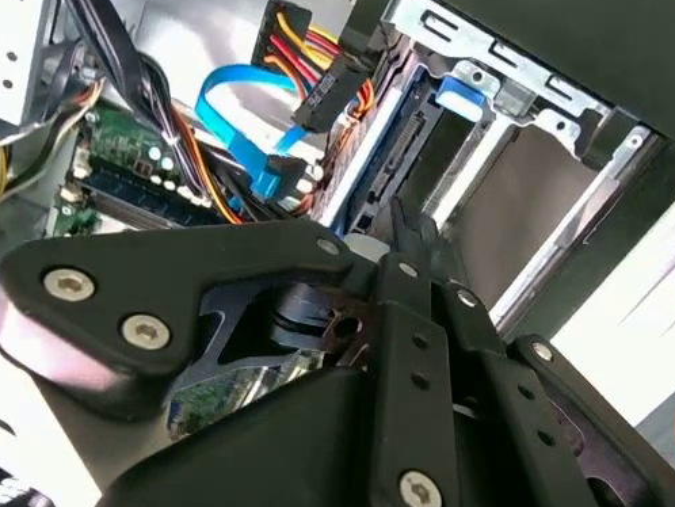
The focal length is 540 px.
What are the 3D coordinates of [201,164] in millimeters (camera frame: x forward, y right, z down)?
(298, -74, -48)

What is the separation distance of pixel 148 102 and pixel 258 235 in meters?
0.20

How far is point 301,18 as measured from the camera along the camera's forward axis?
0.19 m

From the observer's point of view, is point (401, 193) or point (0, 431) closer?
point (0, 431)

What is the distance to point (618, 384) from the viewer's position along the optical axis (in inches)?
17.82

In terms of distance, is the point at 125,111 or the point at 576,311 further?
the point at 125,111

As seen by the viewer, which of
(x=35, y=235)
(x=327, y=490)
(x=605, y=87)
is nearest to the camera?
(x=327, y=490)

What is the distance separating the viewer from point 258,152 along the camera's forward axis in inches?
6.73

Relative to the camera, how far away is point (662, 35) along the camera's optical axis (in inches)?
6.20

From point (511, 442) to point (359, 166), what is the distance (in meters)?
0.15

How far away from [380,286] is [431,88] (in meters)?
0.10

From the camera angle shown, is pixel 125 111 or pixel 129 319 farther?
pixel 125 111

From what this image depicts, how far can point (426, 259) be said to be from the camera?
0.14 m

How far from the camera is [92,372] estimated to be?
0.07m

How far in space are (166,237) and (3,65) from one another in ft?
0.44

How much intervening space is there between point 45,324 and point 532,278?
180 mm

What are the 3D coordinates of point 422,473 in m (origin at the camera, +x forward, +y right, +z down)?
(0.068, 0.011, 0.028)

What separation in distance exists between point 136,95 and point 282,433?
23.3 cm

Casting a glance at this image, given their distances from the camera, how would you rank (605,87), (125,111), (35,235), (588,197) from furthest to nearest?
(35,235)
(125,111)
(588,197)
(605,87)

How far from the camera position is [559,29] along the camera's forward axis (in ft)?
0.52

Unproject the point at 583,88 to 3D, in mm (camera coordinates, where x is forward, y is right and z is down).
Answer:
(171, 80, -53)

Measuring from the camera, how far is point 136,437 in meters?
0.07

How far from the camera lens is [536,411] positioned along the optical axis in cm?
9.1
